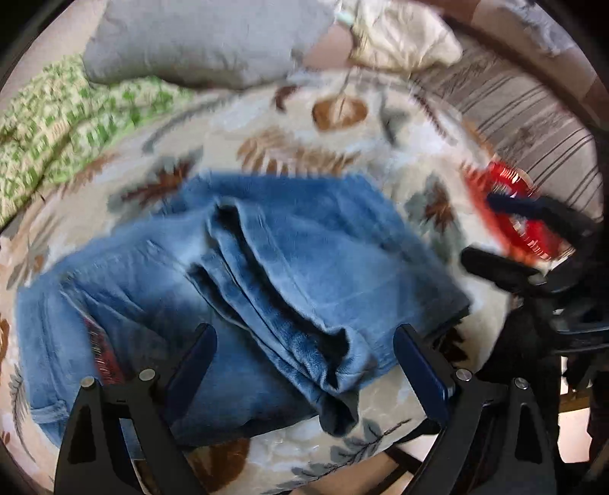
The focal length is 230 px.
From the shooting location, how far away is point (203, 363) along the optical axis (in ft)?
0.298

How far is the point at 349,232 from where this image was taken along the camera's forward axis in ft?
0.650

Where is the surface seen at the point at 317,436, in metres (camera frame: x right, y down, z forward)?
(0.011, 0.137, 0.146)

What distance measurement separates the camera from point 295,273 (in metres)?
0.140

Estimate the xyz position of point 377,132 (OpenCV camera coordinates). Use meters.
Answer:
(0.121, -0.212, 0.327)

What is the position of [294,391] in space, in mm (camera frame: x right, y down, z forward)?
(-5, 80, 129)

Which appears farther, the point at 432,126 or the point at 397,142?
the point at 432,126

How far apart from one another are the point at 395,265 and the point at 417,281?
19 millimetres

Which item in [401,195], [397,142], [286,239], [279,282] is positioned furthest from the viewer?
[397,142]

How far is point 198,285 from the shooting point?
0.161m

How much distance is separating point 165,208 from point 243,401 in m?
0.177

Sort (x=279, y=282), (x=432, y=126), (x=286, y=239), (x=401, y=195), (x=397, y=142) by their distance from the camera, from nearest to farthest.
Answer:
(x=279, y=282) < (x=286, y=239) < (x=401, y=195) < (x=397, y=142) < (x=432, y=126)

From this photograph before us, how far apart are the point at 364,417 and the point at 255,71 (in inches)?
21.10

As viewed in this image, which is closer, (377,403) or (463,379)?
(463,379)

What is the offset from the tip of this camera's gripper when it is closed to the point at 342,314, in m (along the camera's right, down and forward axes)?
(0.024, -0.003, 0.009)

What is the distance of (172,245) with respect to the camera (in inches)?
6.66

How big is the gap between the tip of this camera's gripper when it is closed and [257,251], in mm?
49

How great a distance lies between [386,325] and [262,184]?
157 mm

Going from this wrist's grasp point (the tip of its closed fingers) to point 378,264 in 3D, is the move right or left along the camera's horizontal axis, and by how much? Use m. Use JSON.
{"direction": "right", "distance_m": 0.052}

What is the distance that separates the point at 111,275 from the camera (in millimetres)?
137

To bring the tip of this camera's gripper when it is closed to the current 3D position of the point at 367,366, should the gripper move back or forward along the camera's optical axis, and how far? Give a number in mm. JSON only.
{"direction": "back", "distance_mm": 24}

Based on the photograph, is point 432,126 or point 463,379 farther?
point 432,126

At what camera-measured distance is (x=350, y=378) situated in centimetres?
9.9

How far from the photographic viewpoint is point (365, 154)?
11.23 inches

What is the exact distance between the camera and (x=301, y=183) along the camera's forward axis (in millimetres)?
211

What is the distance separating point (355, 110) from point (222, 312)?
41.0 centimetres

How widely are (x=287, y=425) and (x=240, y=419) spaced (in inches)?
1.37
